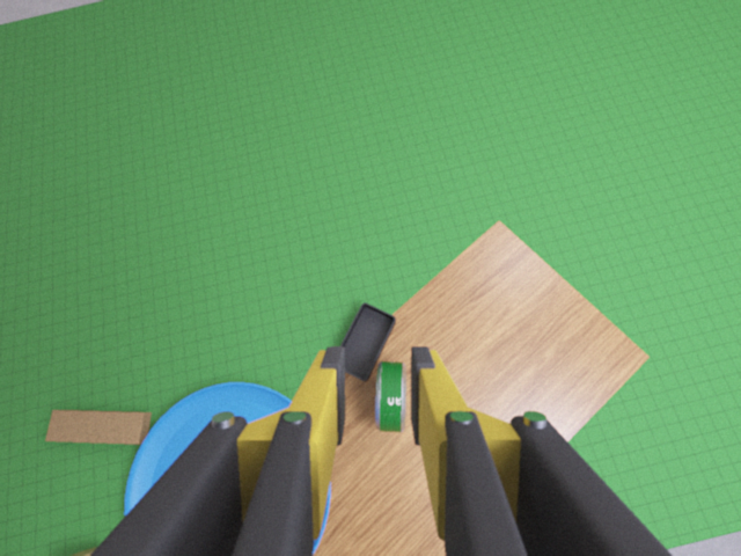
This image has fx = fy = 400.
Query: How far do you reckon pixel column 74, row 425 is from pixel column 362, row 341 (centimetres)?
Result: 40.5
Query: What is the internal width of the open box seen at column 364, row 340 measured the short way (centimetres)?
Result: 4.9
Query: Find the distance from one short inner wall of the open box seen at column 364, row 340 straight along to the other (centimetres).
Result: 9.3
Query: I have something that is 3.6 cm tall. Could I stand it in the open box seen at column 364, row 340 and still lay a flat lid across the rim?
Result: Nope
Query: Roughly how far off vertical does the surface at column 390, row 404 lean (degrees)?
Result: 76
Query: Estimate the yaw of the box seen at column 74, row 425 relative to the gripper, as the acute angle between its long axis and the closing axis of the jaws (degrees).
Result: 2
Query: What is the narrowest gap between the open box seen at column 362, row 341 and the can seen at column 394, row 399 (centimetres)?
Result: 0.8
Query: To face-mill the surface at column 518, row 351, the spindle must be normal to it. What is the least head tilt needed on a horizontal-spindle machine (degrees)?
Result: 90
